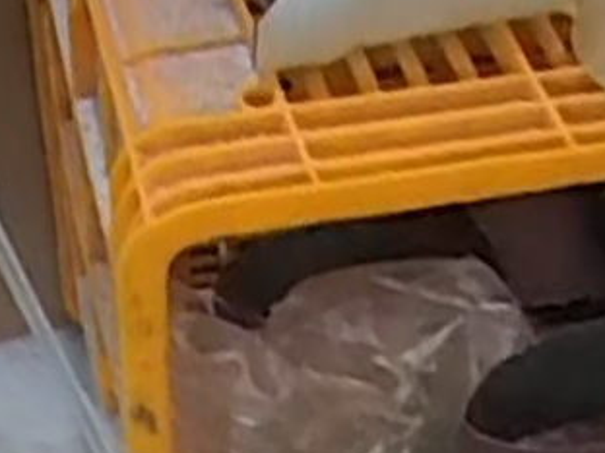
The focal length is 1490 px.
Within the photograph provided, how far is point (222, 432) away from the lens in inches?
33.01

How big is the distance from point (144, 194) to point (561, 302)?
1.825 ft

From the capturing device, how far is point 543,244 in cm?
97.2

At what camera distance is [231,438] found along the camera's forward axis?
84.1 cm

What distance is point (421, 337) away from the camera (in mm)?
955

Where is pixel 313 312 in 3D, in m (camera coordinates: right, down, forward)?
(0.006, 0.053, 0.914)

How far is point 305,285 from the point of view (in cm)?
91.9

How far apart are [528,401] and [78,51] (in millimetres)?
424

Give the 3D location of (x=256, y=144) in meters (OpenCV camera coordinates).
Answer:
(-0.017, -0.030, 0.550)

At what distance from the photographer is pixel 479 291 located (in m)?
0.96

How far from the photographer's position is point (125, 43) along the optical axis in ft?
1.96

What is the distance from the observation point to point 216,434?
2.748 ft

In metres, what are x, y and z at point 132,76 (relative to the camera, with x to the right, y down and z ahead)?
(-0.066, -0.058, 0.581)

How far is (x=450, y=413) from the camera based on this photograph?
0.91m
